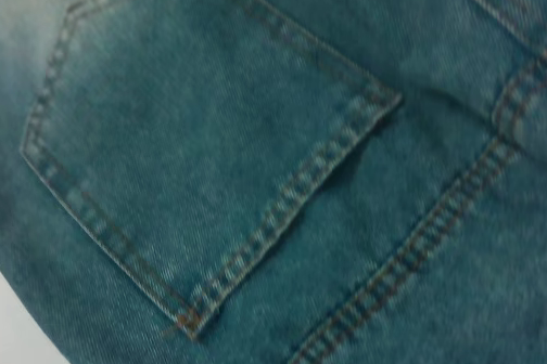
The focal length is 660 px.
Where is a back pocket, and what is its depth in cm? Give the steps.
Position in the image: (212, 168)
Endpoints: (83, 227), (274, 8)
Size in pixels = sqrt((274 - 83)**2 + (227 - 8)**2) = 291 px
Physical size ~ 11.7 cm
Depth = focal length * physical size / size in pixels = 660 * 11.7 / 291 = 26.5 cm
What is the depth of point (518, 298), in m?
0.211
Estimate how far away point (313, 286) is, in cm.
23.5
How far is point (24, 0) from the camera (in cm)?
30.4
